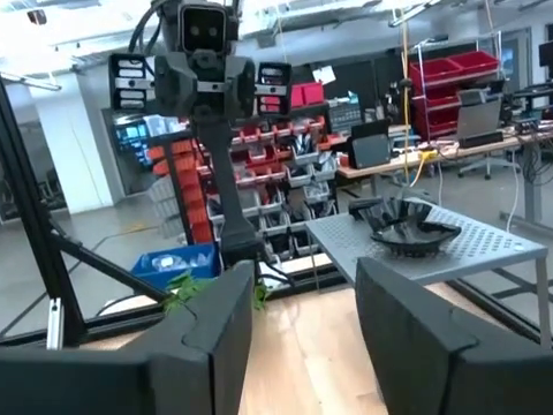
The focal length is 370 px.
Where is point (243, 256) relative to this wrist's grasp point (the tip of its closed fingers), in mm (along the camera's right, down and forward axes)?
(-73, 78, 628)

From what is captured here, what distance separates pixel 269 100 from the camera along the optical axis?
40.9 centimetres

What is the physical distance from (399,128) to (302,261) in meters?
3.197

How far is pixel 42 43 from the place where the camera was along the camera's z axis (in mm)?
3989

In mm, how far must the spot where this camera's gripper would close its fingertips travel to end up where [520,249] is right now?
452

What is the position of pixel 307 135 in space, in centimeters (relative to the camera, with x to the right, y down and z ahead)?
(18.8, -44.7, 233.2)

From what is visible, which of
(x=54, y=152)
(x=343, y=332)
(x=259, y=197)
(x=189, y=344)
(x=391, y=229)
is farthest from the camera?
(x=54, y=152)

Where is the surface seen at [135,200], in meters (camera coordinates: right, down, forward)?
(-2.047, -0.107, 5.341)

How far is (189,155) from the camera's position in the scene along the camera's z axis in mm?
2614

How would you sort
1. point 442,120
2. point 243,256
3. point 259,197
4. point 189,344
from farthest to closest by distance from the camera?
1. point 442,120
2. point 259,197
3. point 243,256
4. point 189,344

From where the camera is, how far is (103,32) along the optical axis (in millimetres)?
4114

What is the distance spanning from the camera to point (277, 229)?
2381 mm

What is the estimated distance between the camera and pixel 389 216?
55.7 cm

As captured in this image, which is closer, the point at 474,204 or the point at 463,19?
the point at 474,204

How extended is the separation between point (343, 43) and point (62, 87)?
3695 mm

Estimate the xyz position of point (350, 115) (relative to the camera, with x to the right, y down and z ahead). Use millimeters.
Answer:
(792, -978, 4013)

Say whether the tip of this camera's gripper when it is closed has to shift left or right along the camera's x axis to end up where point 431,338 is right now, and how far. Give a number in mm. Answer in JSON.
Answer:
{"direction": "right", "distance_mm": 20}

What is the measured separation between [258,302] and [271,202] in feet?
5.587

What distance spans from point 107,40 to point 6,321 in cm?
345.8

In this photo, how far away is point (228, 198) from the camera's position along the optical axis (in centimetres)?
74.7

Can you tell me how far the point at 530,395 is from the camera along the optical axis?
45 mm

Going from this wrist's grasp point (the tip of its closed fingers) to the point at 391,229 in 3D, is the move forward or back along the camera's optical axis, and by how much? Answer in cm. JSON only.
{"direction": "forward", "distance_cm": 41.1}

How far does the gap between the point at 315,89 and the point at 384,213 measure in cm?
191.2

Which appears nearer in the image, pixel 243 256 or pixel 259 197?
pixel 243 256

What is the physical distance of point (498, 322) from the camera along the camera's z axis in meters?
0.571

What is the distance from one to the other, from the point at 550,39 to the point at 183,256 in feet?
16.643

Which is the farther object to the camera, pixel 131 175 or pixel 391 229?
pixel 131 175
